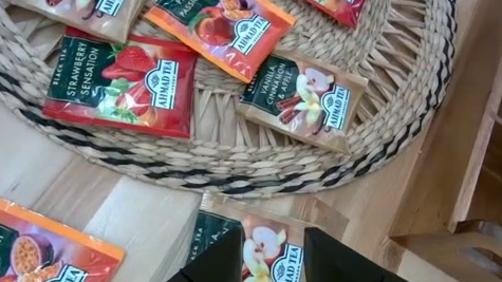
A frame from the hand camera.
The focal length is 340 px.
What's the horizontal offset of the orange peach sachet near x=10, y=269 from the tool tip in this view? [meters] 0.121 m left.
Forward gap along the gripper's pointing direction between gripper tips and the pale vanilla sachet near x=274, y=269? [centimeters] About 7.0 cm, forward only.
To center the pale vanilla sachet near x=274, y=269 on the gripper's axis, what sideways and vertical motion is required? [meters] Shift 0.007 m right and 0.056 m down.
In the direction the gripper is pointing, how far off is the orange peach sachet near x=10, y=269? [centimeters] Roughly 4.1 cm.
